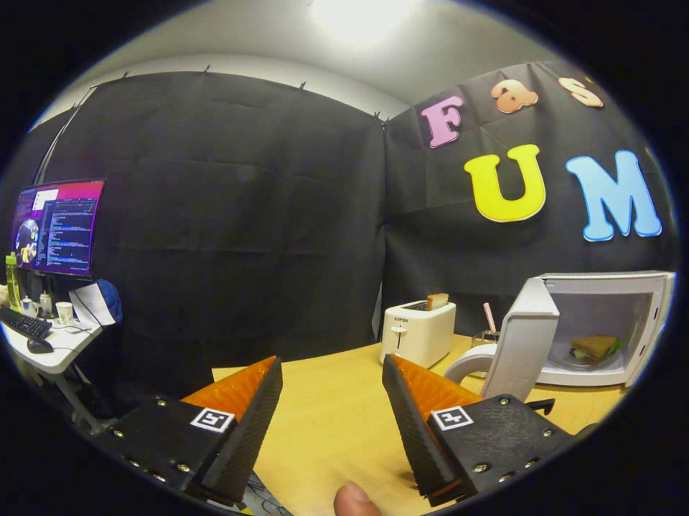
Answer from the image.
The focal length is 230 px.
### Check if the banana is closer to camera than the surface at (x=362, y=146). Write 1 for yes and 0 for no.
Not found

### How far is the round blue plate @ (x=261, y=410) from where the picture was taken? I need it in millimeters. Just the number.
Not found

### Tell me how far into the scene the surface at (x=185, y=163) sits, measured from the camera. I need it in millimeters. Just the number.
682

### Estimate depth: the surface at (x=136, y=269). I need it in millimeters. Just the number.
592

